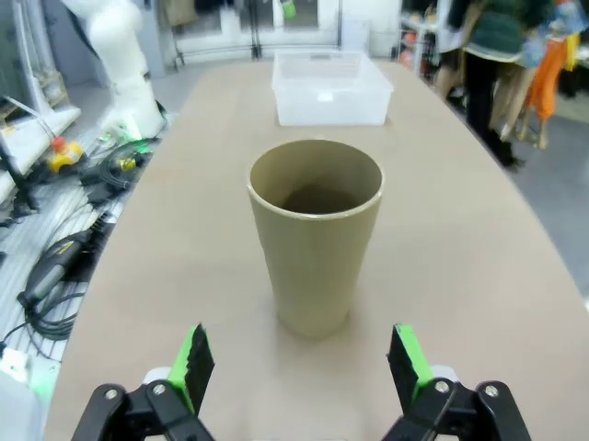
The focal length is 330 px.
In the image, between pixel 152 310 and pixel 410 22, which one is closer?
pixel 152 310

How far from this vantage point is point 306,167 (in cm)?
24.6

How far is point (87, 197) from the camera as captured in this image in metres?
0.685

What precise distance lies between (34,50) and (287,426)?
144.82 inches

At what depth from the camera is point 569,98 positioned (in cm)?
331.9

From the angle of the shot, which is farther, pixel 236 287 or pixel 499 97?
pixel 499 97

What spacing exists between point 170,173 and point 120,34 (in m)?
0.452

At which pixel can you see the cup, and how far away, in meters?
(317, 231), 0.185 meters

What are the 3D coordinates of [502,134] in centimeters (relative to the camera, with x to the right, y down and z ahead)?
(145.9, -69.6, 198.1)

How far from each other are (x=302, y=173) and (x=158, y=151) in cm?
39.1

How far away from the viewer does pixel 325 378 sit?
26.5 cm

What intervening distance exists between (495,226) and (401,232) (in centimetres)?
13.8

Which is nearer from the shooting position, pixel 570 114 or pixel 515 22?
pixel 515 22

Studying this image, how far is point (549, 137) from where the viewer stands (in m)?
2.391

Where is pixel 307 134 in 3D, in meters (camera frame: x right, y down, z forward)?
(0.021, -0.167, 0.552)

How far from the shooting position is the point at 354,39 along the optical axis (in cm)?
339.5

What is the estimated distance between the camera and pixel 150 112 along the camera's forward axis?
813 millimetres

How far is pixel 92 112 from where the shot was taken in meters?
2.886
